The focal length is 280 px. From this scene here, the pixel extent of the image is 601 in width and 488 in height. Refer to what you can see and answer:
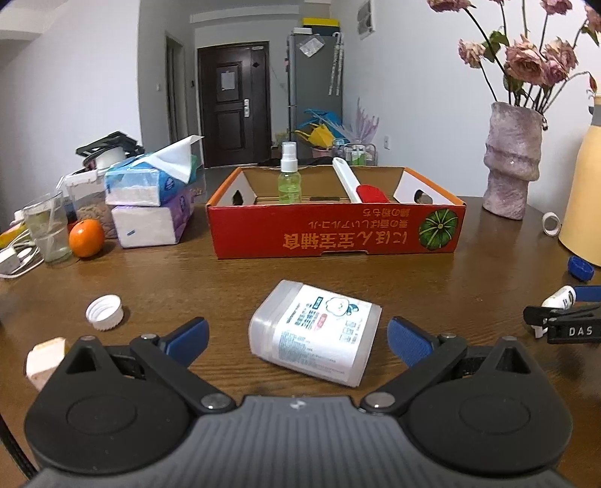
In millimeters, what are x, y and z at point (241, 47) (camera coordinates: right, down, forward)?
(-936, -3246, 3582)

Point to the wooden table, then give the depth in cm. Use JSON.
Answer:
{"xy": [225, 278], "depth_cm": 31.0}

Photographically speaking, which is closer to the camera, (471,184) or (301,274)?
(301,274)

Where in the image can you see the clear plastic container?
[314,332]

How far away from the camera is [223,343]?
0.732 feet

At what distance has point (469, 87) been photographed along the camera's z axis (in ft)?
2.71

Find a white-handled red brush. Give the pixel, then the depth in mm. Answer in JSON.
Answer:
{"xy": [357, 186], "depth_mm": 437}

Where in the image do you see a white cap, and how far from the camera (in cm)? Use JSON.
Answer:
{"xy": [104, 312], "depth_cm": 22.5}

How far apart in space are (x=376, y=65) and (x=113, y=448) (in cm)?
222.1

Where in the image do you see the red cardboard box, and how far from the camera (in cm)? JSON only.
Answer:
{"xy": [334, 235], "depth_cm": 33.2}

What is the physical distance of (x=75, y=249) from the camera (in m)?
0.33

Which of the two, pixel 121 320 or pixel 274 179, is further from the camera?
pixel 274 179

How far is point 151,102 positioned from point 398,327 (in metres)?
3.09

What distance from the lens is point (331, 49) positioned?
7.750ft

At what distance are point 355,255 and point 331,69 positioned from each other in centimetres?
285.1

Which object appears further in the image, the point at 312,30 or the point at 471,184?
the point at 312,30

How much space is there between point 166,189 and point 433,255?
0.38 metres

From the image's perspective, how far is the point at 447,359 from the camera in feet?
0.25

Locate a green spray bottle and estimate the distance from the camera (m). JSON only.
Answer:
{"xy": [289, 176], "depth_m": 0.375}

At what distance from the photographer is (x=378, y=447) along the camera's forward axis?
1.72 inches

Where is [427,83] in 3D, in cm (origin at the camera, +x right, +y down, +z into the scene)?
(63.6, -83.2, 112.0)

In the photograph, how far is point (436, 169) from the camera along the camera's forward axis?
1.20 metres

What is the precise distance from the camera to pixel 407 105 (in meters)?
1.37
